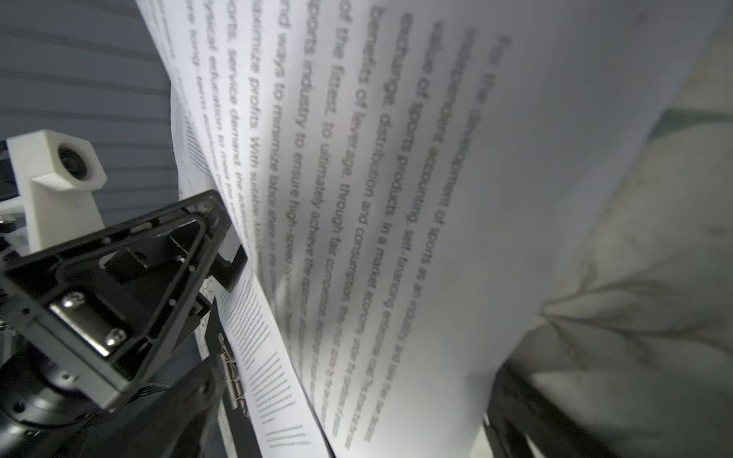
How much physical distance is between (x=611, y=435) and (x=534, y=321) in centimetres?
3.1

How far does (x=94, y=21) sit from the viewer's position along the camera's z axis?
363 mm

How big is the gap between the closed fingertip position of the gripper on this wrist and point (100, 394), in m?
0.101

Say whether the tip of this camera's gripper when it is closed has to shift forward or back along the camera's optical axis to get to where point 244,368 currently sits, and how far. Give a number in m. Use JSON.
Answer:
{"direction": "forward", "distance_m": 0.258}

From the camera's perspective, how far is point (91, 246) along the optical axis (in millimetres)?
108

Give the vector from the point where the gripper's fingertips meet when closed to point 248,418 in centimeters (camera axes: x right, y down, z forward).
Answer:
(-15.1, 21.4, 27.6)

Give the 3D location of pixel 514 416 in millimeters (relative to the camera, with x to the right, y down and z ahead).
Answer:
(50, 57, 80)

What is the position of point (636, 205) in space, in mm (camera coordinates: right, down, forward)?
(67, -4, 61)

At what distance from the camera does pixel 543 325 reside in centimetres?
7.9

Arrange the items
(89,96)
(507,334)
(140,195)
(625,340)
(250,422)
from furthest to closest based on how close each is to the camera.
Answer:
(140,195) → (89,96) → (250,422) → (507,334) → (625,340)

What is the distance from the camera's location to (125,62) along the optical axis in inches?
16.24

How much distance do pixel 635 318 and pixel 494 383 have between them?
0.148ft

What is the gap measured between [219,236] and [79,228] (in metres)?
0.107

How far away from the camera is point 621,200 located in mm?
62

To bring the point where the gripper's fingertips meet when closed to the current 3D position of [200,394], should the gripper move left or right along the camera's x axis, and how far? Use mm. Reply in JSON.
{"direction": "left", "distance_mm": 45}

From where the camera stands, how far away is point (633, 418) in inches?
2.61

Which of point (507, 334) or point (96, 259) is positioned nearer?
point (507, 334)

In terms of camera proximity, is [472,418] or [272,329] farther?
[272,329]

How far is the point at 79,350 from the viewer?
0.100 m

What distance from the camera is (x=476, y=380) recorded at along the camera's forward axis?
95mm

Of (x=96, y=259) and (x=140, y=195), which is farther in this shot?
(x=140, y=195)

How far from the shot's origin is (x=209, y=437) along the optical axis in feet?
0.272

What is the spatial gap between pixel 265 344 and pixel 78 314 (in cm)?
19.1

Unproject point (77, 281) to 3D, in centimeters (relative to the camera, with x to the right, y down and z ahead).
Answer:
(-11.2, 2.2, 10.4)

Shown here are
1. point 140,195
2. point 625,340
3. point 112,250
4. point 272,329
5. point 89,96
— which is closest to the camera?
point 625,340

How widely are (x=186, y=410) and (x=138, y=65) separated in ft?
1.815
